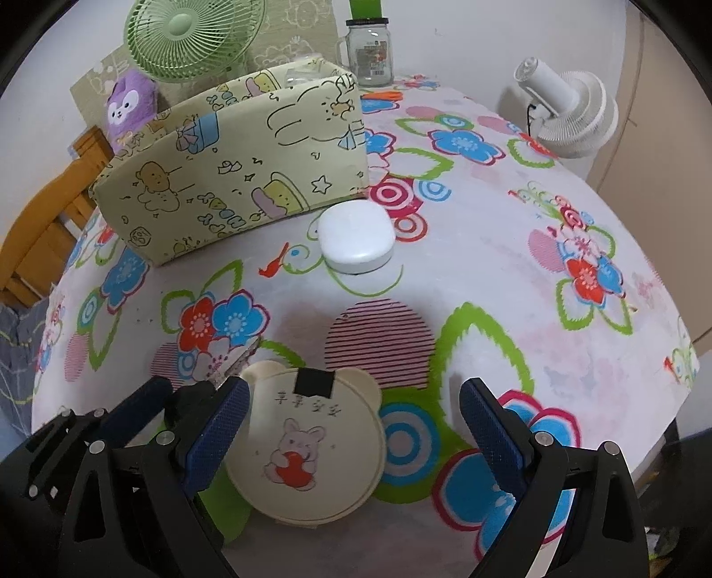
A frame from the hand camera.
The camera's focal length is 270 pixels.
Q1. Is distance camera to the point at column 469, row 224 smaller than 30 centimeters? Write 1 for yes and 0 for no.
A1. 1

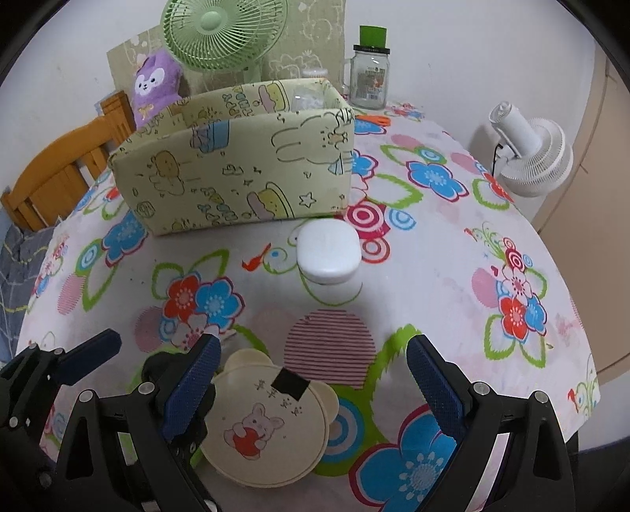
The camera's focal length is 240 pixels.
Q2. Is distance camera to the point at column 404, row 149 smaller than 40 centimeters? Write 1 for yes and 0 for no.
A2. 1

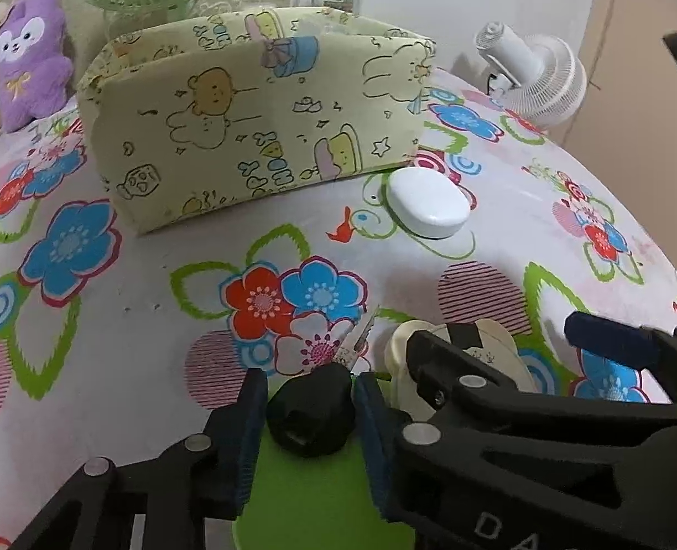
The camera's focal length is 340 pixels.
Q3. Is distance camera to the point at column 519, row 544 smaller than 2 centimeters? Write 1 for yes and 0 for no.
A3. 0

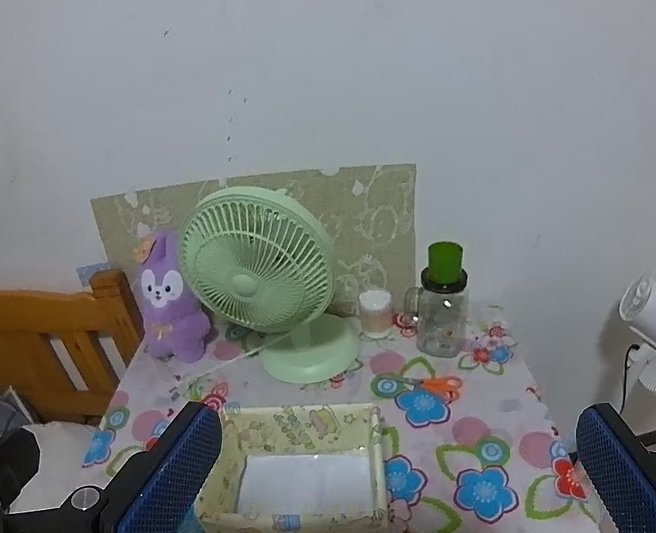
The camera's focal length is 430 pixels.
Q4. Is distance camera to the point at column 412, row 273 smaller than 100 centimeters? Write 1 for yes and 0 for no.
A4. 1

